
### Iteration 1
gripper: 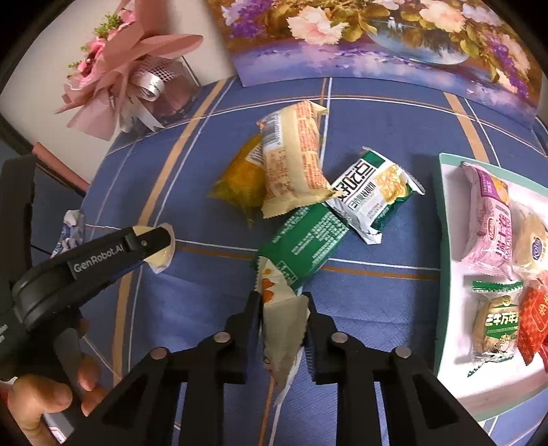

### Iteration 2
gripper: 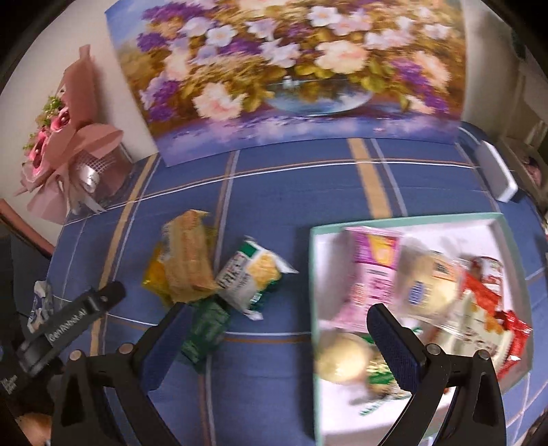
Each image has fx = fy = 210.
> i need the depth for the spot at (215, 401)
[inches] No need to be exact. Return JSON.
{"value_in": 7}
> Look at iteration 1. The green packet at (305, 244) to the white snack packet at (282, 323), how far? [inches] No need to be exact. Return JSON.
{"value_in": 3}
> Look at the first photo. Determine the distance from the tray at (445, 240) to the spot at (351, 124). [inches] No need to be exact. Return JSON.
{"value_in": 7}
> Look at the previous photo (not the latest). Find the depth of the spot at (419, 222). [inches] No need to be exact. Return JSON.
{"value_in": 6}
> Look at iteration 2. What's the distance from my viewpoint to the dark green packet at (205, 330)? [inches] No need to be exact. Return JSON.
{"value_in": 7}
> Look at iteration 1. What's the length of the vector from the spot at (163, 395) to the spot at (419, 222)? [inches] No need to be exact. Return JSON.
{"value_in": 8}
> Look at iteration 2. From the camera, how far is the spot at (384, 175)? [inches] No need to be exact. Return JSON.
{"value_in": 10}
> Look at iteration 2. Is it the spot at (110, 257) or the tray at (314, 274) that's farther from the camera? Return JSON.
{"value": "spot at (110, 257)"}
